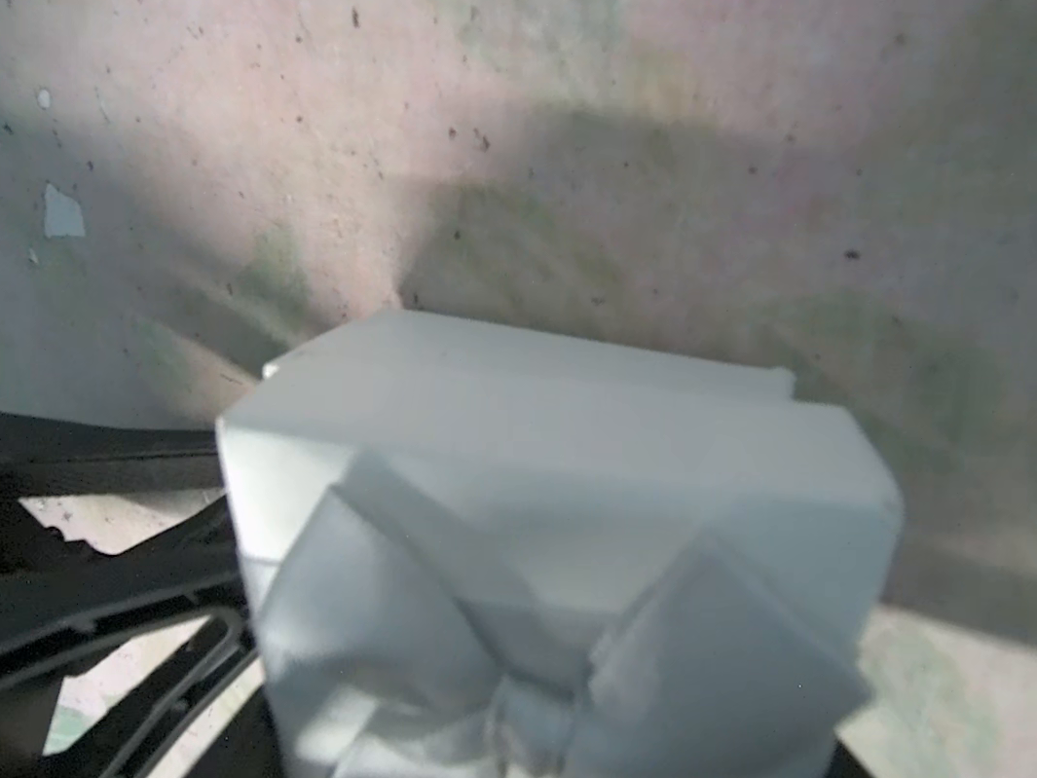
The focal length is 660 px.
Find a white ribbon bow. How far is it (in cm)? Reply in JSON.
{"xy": [747, 663], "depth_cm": 6.2}
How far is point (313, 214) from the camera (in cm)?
12.7
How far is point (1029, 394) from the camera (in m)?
0.09
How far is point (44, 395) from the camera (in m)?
0.19
